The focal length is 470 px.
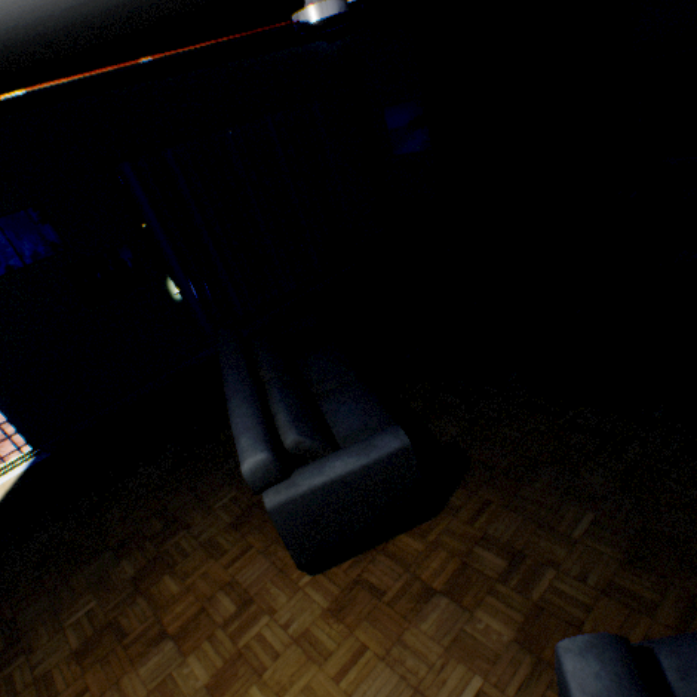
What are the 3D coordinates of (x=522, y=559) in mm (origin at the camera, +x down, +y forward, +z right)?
(1291, 2700, 1059)

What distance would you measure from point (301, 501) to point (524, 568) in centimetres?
138

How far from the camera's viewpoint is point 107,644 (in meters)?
3.07

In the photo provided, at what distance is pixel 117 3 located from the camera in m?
2.64

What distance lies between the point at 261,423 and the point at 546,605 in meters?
1.97

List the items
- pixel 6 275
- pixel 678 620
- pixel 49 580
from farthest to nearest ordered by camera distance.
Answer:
pixel 6 275 → pixel 49 580 → pixel 678 620

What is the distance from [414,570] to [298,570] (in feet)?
2.66

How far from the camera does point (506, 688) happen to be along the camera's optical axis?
2128 millimetres

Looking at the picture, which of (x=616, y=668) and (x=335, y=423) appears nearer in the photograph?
(x=616, y=668)

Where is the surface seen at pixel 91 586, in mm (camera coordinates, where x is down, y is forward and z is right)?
(1844, 3580, -1955)

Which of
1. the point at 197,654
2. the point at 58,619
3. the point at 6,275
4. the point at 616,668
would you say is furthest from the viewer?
the point at 6,275

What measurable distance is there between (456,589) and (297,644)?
99cm

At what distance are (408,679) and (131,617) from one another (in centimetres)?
203

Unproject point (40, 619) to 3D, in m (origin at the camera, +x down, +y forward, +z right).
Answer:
(2.01, 3.44, -2.25)

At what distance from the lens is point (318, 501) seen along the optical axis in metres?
2.78

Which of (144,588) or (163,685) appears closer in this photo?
(163,685)

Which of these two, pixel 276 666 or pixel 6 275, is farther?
pixel 6 275

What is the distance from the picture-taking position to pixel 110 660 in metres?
2.95

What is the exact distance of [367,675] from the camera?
2385 millimetres

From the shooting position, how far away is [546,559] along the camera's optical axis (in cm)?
265

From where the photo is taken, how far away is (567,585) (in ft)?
8.15

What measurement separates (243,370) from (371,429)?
45.5 inches

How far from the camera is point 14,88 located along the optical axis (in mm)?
3911
